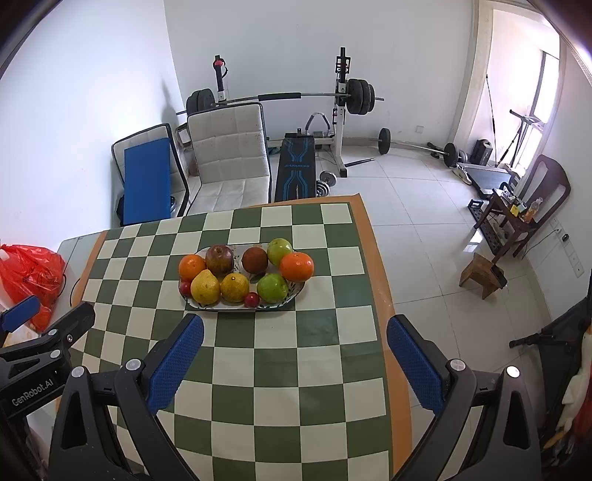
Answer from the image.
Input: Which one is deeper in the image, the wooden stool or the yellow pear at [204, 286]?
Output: the wooden stool
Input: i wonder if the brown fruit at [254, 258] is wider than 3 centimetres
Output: yes
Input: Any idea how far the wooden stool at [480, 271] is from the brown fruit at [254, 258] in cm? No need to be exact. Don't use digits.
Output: one hundred thirty-four centimetres
